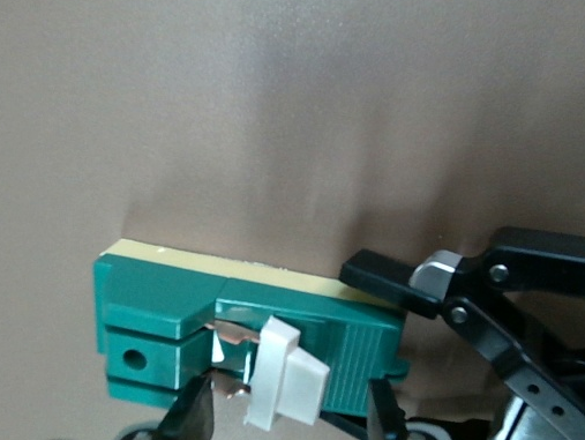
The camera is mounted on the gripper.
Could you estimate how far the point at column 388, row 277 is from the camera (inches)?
Around 6 inches.
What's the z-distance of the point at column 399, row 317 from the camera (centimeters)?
Approximately 16 centimeters.
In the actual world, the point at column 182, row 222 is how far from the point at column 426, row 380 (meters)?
My estimate is 0.12 meters.
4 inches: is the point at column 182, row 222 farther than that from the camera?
Yep.
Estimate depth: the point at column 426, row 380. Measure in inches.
Depth: 7 inches.
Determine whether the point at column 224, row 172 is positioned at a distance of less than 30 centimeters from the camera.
Yep.
